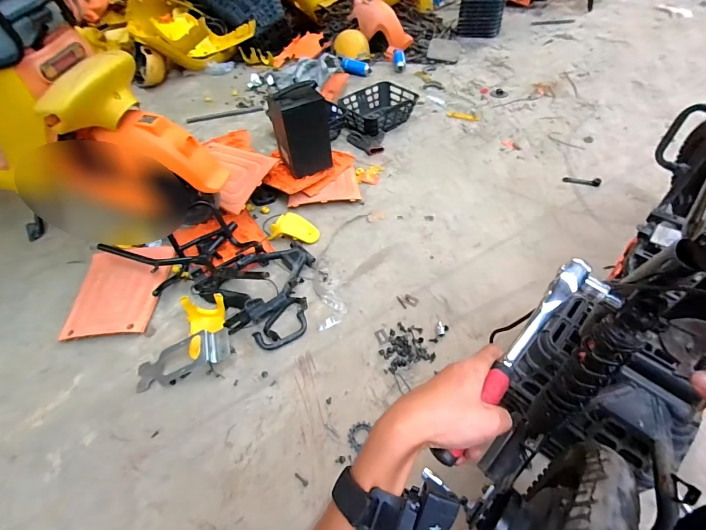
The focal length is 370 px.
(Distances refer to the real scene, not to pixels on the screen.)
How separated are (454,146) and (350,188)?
1.671 ft

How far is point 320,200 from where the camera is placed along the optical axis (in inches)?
51.64

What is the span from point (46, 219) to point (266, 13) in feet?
5.36

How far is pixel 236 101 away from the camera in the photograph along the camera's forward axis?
190.8 cm

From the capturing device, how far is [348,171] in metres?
1.42

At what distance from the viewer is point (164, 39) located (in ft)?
6.46

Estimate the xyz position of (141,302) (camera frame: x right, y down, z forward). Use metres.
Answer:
(-0.606, 0.108, 1.055)

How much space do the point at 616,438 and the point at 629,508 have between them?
27.7 cm

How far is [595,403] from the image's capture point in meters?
0.56

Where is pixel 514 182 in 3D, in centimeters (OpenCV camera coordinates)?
(60.0, -30.6, 136.7)

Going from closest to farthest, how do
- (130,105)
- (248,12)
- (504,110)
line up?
(130,105) → (504,110) → (248,12)

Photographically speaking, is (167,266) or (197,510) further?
(167,266)

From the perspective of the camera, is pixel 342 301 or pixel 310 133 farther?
pixel 310 133

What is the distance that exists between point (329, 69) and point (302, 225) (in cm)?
106.8

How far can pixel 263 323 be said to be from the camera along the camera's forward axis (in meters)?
1.00

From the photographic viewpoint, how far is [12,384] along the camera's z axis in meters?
0.90

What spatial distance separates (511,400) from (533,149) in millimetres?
1117

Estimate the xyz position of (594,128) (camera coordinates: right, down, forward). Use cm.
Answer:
(99.5, -56.1, 151.7)

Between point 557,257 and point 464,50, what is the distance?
5.215 ft

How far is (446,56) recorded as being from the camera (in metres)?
2.04

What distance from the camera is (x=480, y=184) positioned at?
1366 millimetres

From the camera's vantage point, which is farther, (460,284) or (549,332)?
(460,284)

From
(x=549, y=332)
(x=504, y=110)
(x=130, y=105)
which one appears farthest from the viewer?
(x=504, y=110)
